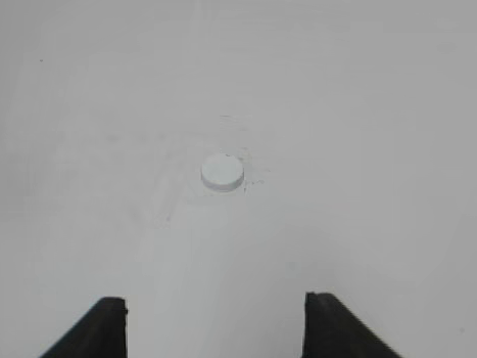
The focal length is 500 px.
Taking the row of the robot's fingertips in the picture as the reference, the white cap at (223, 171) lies above it.
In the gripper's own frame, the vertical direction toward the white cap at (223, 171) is down.
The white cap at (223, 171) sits 13.3 inches from the gripper's fingertips.
